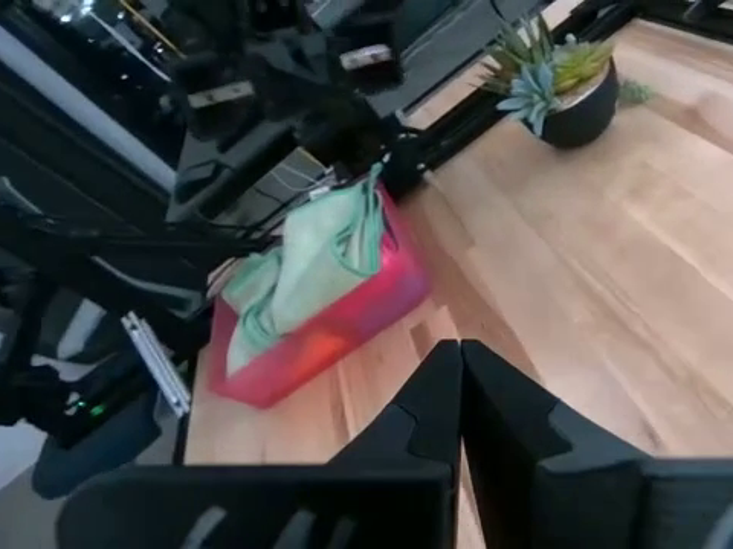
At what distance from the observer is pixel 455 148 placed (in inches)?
24.90

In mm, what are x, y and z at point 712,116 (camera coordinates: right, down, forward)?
(303, -139, 403)

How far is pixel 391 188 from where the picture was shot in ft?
2.11

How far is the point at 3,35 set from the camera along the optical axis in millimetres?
2911

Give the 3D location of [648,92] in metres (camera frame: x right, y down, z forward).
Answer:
(0.284, -0.185, 0.471)

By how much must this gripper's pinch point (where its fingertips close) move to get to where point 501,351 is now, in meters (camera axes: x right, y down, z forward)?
(0.090, 0.045, 0.292)

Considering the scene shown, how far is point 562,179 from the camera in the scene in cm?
47.7

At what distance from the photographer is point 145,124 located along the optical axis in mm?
3378

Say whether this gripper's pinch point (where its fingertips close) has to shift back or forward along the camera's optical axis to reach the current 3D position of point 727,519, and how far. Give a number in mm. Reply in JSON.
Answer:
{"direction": "back", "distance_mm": 74}

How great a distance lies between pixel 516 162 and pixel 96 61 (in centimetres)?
348.1

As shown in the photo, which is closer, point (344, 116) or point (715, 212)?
point (715, 212)

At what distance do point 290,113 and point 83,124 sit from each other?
313.2cm

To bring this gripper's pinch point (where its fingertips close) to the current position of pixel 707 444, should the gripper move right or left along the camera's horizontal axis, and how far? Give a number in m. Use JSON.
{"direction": "right", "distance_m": 0.175}

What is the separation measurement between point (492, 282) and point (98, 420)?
2.187 feet

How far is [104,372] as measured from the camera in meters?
0.79

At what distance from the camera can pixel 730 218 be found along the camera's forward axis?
1.104 ft

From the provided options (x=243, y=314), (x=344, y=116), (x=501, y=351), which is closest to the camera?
(x=501, y=351)

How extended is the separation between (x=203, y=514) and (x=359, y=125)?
1.943 feet

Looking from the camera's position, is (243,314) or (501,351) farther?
(243,314)

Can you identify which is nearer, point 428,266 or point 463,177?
point 428,266

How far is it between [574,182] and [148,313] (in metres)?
0.56

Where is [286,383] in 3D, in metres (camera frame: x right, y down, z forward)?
(-0.083, 0.115, 0.531)

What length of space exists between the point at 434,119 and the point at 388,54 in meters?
0.29

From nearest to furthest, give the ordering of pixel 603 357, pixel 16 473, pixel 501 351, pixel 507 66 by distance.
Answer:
pixel 603 357 → pixel 501 351 → pixel 507 66 → pixel 16 473

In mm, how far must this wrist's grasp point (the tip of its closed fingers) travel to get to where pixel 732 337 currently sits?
279

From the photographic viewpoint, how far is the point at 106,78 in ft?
10.81

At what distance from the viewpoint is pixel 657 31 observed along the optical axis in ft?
1.72
